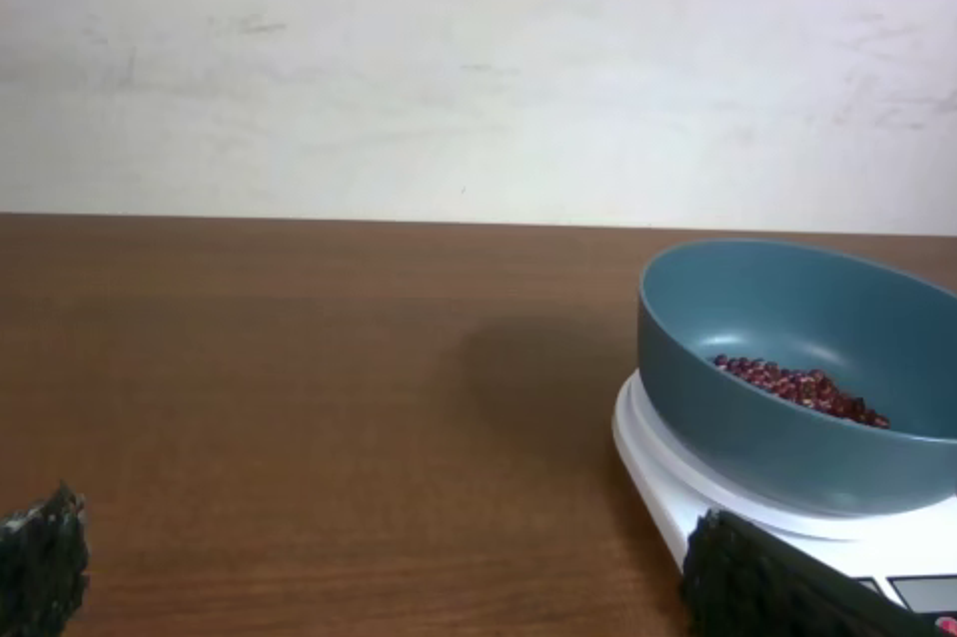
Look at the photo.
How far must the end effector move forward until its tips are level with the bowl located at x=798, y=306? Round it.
Around 10 in forward.
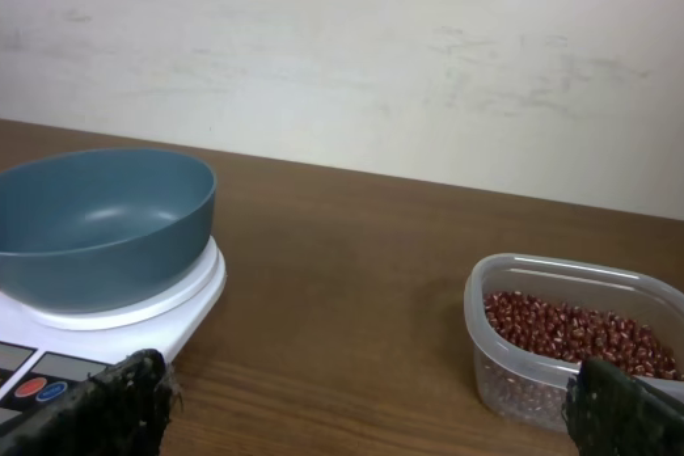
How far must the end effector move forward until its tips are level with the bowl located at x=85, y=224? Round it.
Around 10 in forward.
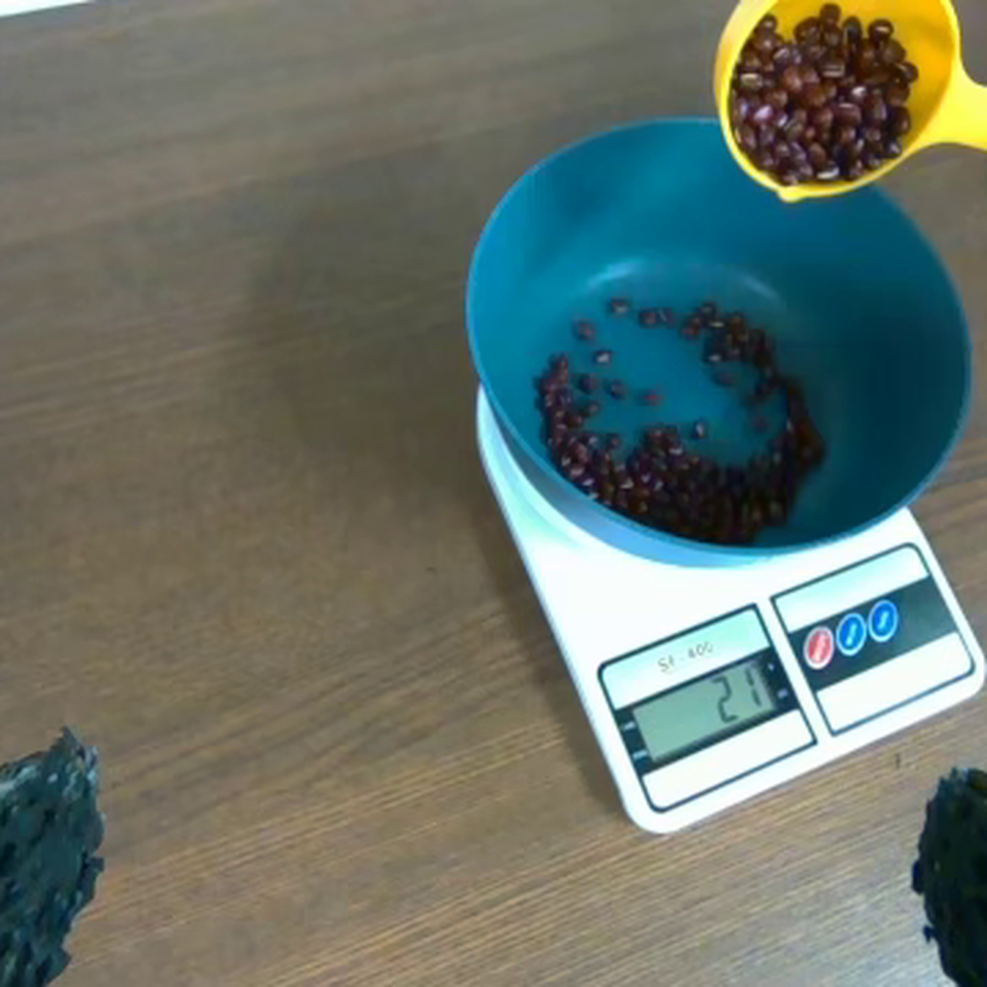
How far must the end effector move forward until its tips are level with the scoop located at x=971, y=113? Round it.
Around 8 in forward.
